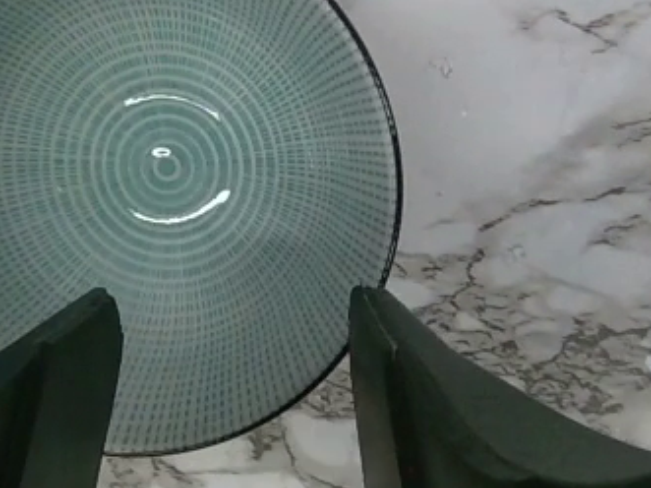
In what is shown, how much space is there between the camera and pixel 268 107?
17.1 centimetres

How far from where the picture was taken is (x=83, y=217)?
0.597ft

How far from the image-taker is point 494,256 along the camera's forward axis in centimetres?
20.3

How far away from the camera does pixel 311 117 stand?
0.533ft

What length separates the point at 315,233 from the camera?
168 mm

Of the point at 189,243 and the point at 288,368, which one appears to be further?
the point at 189,243

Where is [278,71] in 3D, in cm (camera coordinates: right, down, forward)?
(-1.0, -3.7, 16.2)

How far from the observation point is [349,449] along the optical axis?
21.9 centimetres

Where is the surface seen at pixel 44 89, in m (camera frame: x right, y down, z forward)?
(-0.064, -0.035, 0.169)

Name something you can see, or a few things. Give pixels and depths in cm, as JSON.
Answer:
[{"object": "tabletop", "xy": [618, 22], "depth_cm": 18.8}]

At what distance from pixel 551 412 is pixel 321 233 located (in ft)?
0.275

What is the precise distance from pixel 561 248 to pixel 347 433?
77 millimetres

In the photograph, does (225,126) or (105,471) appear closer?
(225,126)

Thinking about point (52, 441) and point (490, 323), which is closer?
point (52, 441)

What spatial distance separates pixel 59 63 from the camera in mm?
167

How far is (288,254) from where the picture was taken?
17.3 centimetres

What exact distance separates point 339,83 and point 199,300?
2.43 inches

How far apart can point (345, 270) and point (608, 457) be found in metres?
0.089
